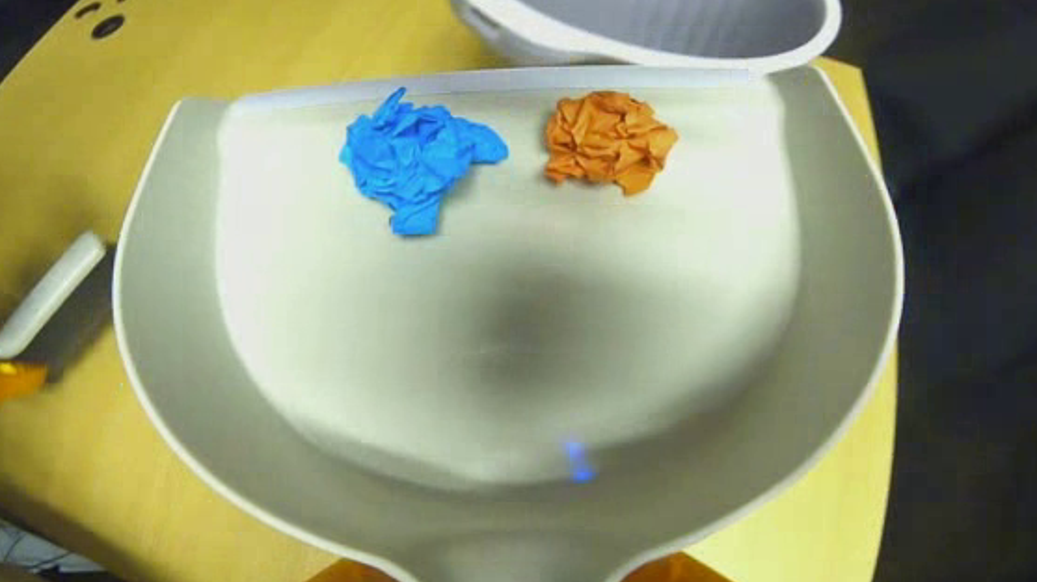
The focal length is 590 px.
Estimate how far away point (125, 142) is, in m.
0.364
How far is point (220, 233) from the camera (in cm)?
17.8
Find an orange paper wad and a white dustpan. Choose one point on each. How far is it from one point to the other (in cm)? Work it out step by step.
Orange paper wad: at (609, 142), depth: about 17.0 cm
White dustpan: at (511, 380), depth: about 16.2 cm
Difference in the image plane: about 8.3 cm
Depth difference = 17.0 - 16.2 = 0.8 cm
Total distance = sqrt(difference in the image plane^2 + depth difference^2) = sqrt(8.3^2 + 0.8^2) = 8.3 cm
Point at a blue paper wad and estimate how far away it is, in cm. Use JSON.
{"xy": [416, 158], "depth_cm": 17.2}
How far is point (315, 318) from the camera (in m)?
0.169
